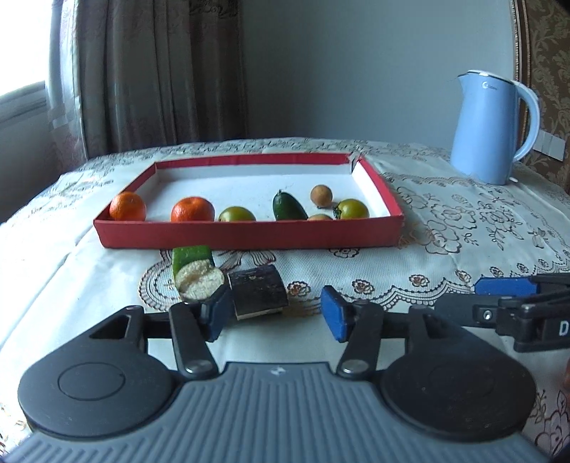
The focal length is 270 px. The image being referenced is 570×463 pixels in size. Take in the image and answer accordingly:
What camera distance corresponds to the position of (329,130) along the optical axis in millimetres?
1149

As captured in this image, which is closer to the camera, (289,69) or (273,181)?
(273,181)

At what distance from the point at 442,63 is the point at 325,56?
526mm

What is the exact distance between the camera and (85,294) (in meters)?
0.187

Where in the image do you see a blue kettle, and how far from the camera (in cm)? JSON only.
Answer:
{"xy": [493, 125], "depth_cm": 36.7}

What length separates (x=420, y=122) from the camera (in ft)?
3.230

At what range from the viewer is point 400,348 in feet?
0.482

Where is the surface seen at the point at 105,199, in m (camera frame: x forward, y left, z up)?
(0.350, 0.268, 0.042)

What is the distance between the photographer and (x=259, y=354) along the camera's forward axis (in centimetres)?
15.4

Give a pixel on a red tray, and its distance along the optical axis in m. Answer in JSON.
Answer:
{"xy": [246, 239], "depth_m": 0.235}

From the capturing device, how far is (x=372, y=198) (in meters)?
0.315

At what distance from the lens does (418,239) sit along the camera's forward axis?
0.255 m

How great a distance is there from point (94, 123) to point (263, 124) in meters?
0.840

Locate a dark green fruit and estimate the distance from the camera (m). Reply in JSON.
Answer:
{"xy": [288, 207], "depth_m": 0.250}

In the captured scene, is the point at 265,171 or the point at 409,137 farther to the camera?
the point at 409,137

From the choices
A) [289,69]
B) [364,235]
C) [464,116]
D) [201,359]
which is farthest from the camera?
[289,69]

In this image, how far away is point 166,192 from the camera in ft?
1.173

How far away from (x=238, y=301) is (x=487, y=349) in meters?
0.139

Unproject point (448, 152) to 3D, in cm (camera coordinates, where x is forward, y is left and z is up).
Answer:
(57.2, -44.6, 19.2)

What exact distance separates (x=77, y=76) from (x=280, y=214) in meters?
0.710
